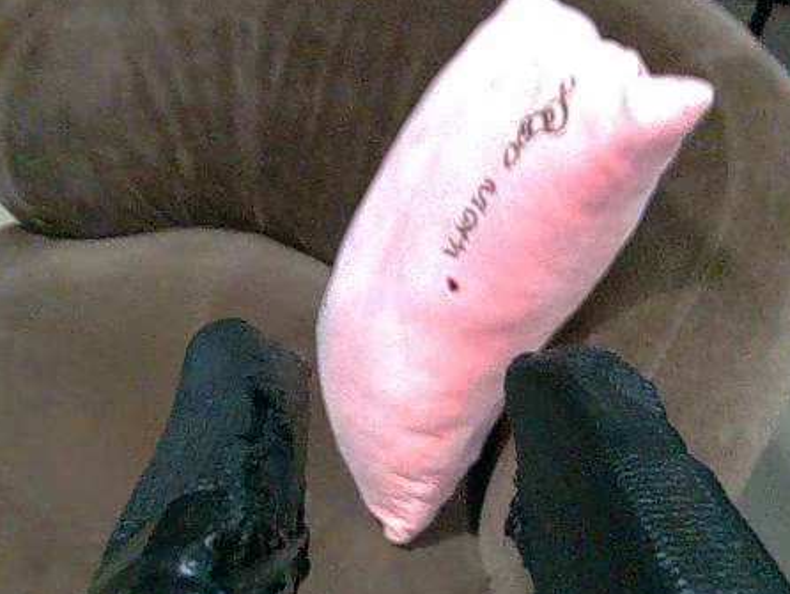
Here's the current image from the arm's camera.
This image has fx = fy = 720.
Prompt: Figure out the length of the pink rectangular pillow located at (496, 252).
Response: 35.2 cm.

Prompt: Find the distance between the round brown velvet sofa chair located at (142, 323) and the pink rectangular pillow located at (496, 252).
Response: 41.0 cm.

